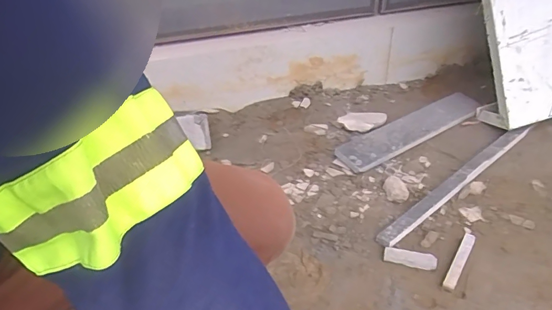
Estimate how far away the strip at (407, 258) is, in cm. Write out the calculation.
Opposite edges: (383, 254), (437, 263)
True span ≈ 10.1 cm
Apparent span = sqrt((437 - 383)^2 + (263 - 254)^2) = 55 px
Focal length ≈ 400 px
Depth = focal length * true span / apparent span = 400 * 10.1 / 55 = 73.5 cm
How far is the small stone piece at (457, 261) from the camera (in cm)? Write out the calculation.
Opposite edges: (471, 234), (447, 289)
True span ≈ 11.0 cm
Apparent span = sqrt((471 - 447)^2 + (289 - 234)^2) = 60 px
Depth = focal length * true span / apparent span = 400 * 11.0 / 60 = 73.3 cm
